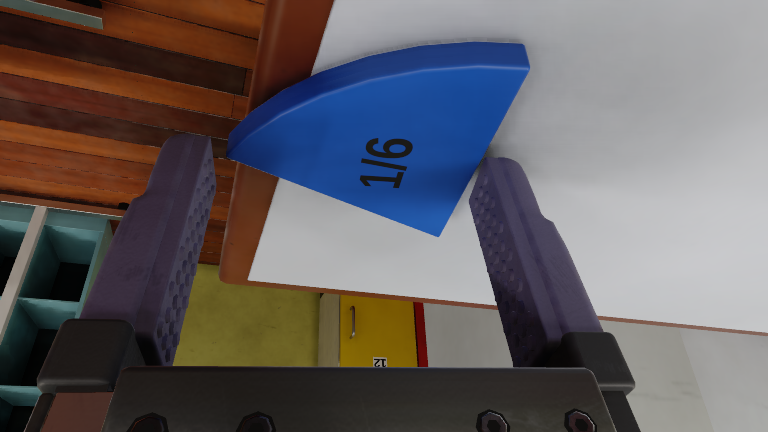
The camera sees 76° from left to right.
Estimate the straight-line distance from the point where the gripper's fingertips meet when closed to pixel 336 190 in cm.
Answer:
0.9

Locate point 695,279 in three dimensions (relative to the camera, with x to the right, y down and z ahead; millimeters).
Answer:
(143, 29, 224)

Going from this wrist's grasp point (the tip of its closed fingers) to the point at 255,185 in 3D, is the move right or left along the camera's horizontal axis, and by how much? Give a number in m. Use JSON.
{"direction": "left", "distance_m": 0.030}

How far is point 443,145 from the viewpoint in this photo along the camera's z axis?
12.0 centimetres

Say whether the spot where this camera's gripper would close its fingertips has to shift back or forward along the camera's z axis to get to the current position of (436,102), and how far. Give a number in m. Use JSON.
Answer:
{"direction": "back", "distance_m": 0.023}

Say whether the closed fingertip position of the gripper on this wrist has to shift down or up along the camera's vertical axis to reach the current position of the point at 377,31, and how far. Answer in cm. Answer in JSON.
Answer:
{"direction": "up", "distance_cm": 2.6}

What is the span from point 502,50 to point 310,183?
6.0 cm

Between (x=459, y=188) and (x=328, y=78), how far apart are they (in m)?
0.050

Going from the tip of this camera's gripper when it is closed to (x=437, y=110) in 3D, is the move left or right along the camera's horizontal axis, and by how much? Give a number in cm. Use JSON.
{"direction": "right", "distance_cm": 2.1}

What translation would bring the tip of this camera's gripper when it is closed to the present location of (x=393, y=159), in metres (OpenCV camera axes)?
(0.011, -0.002, -0.005)

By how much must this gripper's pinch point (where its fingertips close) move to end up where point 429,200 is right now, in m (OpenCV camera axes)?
(0.022, 0.008, 0.012)

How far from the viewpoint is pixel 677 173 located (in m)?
0.148

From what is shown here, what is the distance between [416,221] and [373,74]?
61 mm

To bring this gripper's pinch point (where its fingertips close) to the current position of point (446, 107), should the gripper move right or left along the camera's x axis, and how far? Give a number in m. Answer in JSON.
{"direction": "right", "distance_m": 0.023}

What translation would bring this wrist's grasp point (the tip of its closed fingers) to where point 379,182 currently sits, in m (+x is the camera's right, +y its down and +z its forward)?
(0.008, 0.003, 0.003)

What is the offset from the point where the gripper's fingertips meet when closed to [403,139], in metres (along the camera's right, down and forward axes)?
(0.014, -0.006, -0.013)

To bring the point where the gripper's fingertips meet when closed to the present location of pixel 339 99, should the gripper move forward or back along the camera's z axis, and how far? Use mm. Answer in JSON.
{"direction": "back", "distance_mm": 24}

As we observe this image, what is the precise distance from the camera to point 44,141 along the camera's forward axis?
4.136ft

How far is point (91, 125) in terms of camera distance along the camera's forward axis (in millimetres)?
1215

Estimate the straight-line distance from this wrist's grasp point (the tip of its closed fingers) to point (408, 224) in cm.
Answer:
3.3
